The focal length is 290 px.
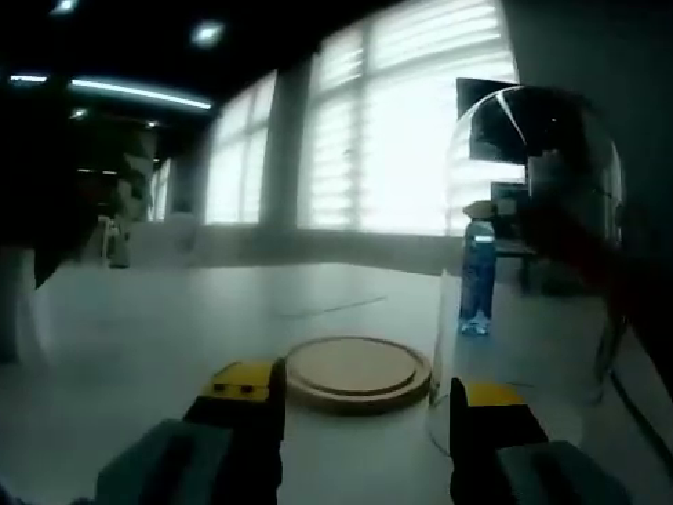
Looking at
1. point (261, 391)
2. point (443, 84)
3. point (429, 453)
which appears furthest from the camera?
point (443, 84)

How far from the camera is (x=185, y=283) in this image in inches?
30.53

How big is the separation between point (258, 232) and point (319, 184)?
1.005 meters

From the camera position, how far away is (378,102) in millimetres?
1850

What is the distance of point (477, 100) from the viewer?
3.270 feet

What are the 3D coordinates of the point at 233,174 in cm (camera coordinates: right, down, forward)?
(-128.8, -94.3, 339.2)

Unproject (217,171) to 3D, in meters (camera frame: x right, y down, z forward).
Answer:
(-1.692, -1.101, 3.767)

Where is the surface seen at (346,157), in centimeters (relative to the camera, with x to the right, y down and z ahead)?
(6.7, -69.3, 208.1)

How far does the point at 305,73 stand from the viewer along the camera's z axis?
2445mm

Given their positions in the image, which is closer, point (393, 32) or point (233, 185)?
point (393, 32)

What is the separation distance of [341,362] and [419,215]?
1462 millimetres

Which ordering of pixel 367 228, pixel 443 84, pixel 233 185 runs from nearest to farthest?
1. pixel 443 84
2. pixel 367 228
3. pixel 233 185

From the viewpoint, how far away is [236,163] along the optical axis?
3.351 meters

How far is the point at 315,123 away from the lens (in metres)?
2.337

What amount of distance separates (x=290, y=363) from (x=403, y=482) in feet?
0.649

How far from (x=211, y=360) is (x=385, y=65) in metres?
2.143

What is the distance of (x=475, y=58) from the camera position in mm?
1303

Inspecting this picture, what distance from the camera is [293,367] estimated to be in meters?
0.303

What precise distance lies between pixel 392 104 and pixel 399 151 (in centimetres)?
35.5

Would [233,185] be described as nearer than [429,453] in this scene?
No

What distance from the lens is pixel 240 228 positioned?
10.629ft

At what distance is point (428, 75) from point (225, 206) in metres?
2.858

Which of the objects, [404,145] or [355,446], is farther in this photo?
[404,145]
